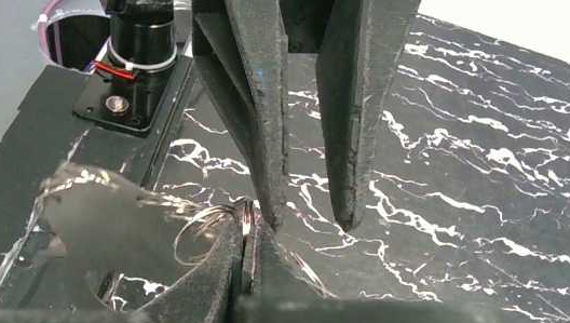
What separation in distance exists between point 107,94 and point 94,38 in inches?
3.89

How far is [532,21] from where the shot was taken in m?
0.725

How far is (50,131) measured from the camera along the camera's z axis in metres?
0.391

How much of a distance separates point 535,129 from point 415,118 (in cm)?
17.4

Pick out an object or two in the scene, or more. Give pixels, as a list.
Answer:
- thin wire keyring (205, 223)

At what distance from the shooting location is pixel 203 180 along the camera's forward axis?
1.326 feet

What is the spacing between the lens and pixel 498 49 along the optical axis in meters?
0.695

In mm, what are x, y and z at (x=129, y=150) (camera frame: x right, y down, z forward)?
(-136, -9, 403)

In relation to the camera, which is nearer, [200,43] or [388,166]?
[200,43]

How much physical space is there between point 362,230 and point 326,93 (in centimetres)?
26.7

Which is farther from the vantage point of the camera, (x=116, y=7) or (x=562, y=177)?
(x=562, y=177)

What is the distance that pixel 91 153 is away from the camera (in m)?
0.390

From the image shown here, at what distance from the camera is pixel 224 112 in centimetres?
17.0

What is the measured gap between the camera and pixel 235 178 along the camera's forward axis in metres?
0.415

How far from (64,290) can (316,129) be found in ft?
0.913

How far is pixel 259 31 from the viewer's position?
0.128 meters

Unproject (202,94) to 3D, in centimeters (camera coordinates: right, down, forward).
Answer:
(-8.3, -6.7, 47.1)

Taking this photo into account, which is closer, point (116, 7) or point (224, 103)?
point (224, 103)
